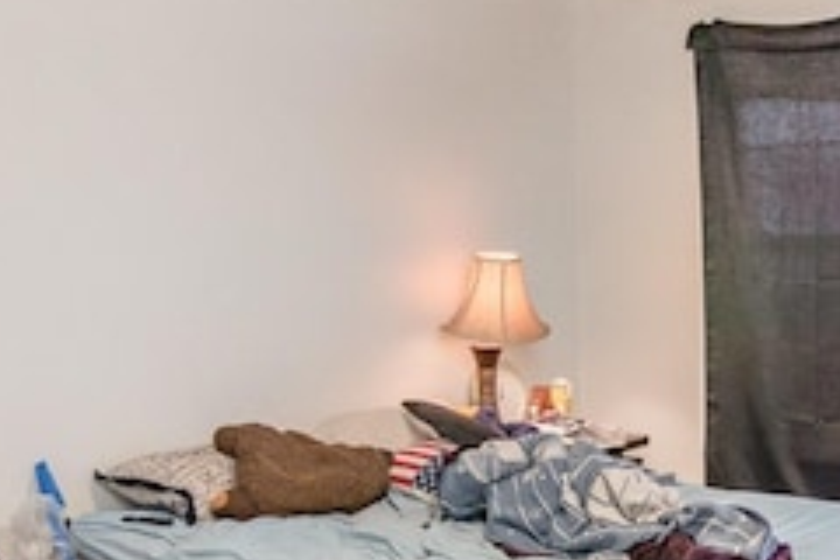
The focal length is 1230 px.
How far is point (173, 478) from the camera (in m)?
3.446
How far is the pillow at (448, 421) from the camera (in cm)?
399.2
